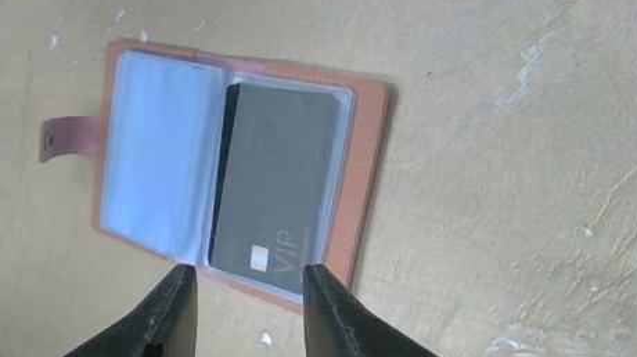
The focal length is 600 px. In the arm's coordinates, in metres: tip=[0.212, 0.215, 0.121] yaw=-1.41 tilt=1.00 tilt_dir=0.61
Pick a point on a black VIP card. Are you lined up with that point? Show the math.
Black VIP card: at (279, 121)
Where the gripper would land if lowered vertically: (406, 243)
Gap right in the picture ≈ -0.053 m
Gap up in the picture ≈ 0.051 m
Picture right, in the arm's axes = (cos(yaw), sin(yaw)) = (cos(-1.41), sin(-1.41)) = (0.160, -0.987)
Picture up, in the arm's axes = (-sin(yaw), cos(yaw)) = (0.987, 0.160)
Move = gap right · picture right + gap up · picture up = -0.053 · (0.160, -0.987) + 0.051 · (0.987, 0.160) = (0.042, 0.060) m
New position = tip + move = (0.212, 0.215) + (0.042, 0.060) = (0.254, 0.275) m
Distance to move = √(0.042² + 0.060²) = 0.073 m
Lined up (within 0.02 m)? 0.073 ≥ 0.02, so no
